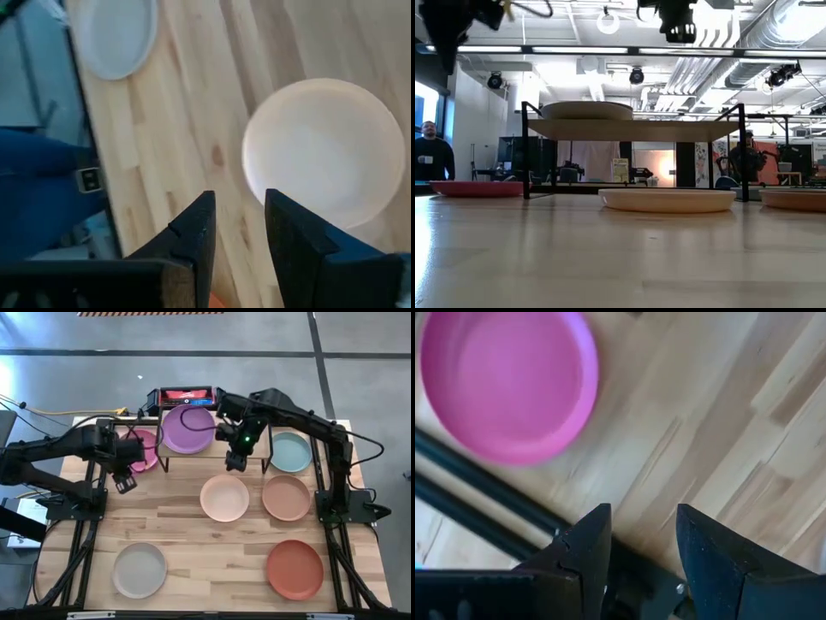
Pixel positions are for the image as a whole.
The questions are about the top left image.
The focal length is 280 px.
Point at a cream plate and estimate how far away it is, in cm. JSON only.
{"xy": [324, 154], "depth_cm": 35.2}
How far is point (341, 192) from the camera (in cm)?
34.7
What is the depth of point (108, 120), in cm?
52.7
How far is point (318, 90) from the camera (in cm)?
34.3
